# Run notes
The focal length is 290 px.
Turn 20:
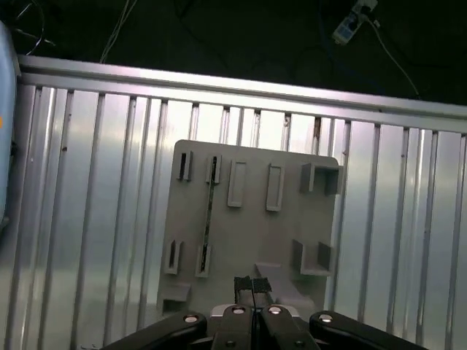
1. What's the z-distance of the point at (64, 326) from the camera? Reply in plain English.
Its depth is about 14.0 inches.
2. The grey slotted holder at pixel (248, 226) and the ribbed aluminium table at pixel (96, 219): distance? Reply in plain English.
7.5 inches
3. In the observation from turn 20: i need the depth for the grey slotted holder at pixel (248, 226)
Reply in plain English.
Its depth is about 14.1 inches.
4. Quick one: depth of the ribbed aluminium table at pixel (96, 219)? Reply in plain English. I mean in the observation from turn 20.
Approximately 14.2 inches.
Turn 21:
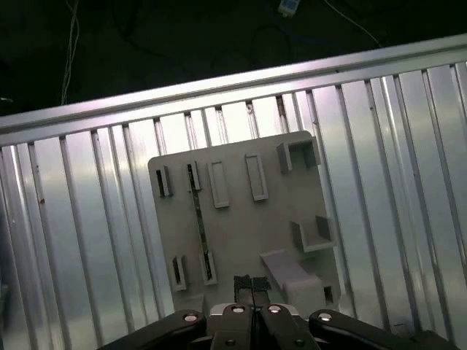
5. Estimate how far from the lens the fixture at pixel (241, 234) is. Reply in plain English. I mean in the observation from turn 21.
Around 14.0 inches.
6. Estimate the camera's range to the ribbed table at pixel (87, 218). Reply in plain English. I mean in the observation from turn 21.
Looks like 14.1 inches.
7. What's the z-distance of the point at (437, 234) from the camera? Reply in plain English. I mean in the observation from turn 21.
Close to 14.7 inches.
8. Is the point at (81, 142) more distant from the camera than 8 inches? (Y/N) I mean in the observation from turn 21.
Y
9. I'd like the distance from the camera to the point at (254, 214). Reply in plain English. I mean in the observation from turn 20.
Its depth is about 14.1 inches.
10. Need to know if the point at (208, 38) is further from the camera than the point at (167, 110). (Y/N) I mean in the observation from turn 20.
Y
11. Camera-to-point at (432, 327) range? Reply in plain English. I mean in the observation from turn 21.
I'd say 14.4 inches.
